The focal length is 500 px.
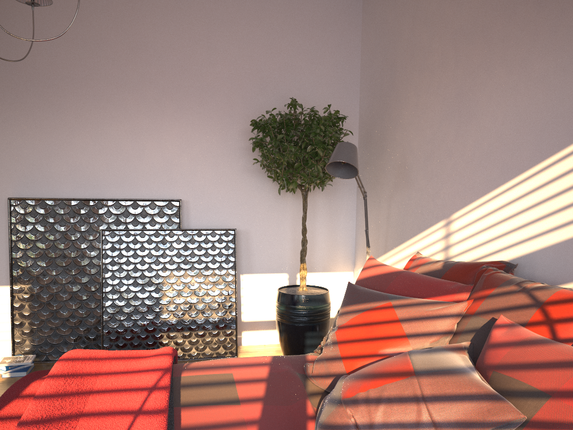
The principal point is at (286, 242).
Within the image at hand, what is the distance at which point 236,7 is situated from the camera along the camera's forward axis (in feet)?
12.9

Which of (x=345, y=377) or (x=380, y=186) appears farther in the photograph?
(x=380, y=186)

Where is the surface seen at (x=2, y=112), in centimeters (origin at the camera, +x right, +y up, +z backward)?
(-209, 95, -365)

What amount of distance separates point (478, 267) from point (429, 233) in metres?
0.84

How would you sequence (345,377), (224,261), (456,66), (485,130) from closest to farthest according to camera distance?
1. (345,377)
2. (485,130)
3. (456,66)
4. (224,261)

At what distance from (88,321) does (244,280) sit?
125cm

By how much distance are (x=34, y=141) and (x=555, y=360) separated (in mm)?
3700

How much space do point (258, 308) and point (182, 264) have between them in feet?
2.57

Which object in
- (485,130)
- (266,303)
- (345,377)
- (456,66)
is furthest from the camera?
(266,303)

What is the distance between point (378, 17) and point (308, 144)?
3.67 ft

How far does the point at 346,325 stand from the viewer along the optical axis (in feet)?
7.06

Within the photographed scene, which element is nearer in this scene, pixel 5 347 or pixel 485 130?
pixel 485 130

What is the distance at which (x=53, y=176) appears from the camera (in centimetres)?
377

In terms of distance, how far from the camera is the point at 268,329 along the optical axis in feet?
14.0

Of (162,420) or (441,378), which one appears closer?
(441,378)

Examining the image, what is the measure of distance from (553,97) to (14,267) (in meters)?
3.61

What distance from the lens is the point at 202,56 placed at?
12.8 ft

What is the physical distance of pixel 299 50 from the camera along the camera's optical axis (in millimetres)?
4072

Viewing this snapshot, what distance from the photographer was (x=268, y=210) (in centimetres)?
416

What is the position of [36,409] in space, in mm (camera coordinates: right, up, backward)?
(-772, -516, -1530)

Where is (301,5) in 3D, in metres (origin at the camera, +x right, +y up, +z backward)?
(0.13, 1.93, -4.04)

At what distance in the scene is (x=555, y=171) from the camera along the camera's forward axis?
2057 mm

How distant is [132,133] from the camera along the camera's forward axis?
152 inches
